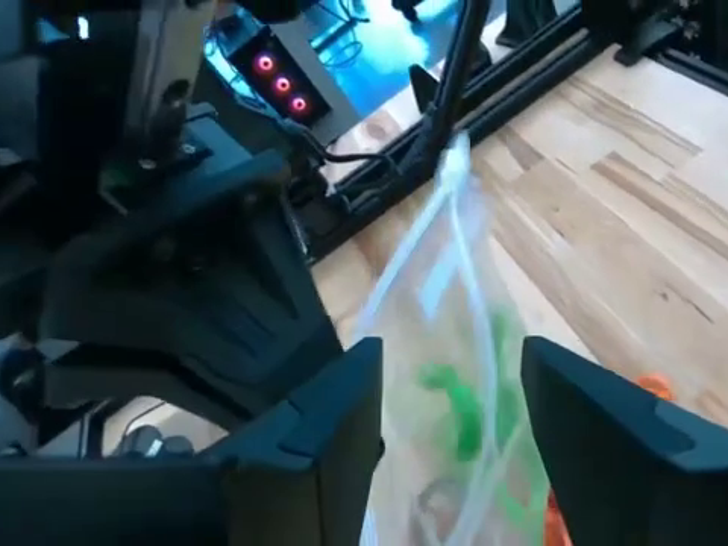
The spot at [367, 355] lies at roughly 92 mm from the camera.
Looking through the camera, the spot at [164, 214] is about 101 mm away.
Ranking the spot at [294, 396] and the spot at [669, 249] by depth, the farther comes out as the spot at [669, 249].
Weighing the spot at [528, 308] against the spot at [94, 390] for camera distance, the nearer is the spot at [94, 390].
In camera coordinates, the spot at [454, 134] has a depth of 513 mm.
